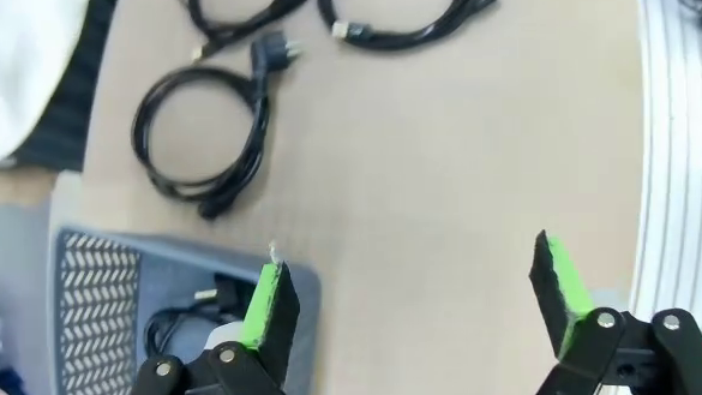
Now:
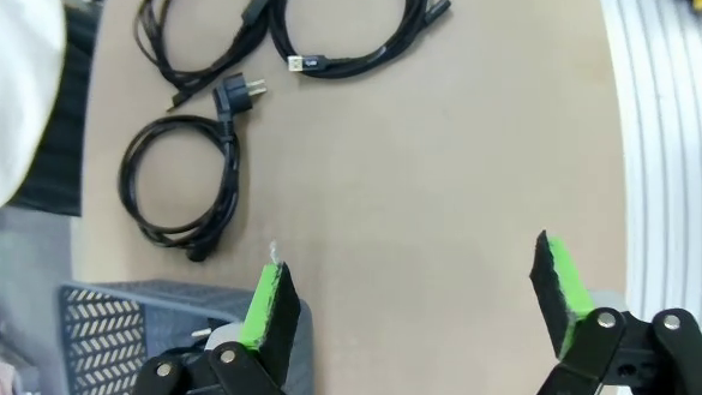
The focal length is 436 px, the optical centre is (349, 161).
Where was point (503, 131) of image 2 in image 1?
[537, 125]
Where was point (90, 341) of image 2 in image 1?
[83, 292]
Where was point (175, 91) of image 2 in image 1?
[206, 41]
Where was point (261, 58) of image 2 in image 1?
[302, 18]
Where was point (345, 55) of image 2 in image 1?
[391, 29]
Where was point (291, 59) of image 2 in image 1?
[335, 24]
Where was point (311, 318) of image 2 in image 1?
[320, 288]
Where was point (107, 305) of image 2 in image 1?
[105, 255]
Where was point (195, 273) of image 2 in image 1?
[204, 231]
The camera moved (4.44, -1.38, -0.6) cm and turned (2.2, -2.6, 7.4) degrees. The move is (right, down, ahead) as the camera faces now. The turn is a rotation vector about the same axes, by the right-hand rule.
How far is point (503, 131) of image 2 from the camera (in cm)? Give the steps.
Match in image 1: (537, 125)
Lens distortion: too large to triangulate
Estimated depth ≈ 35.4 cm
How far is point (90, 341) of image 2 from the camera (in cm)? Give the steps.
Match in image 1: (83, 292)
Lens distortion: too large to triangulate
Estimated depth ≈ 35.5 cm
